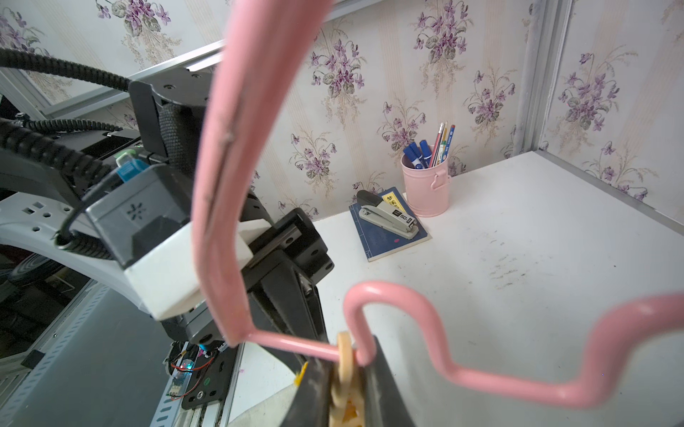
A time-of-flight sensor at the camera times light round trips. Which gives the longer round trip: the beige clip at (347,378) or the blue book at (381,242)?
the blue book

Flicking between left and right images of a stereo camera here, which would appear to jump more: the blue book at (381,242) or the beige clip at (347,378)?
the beige clip

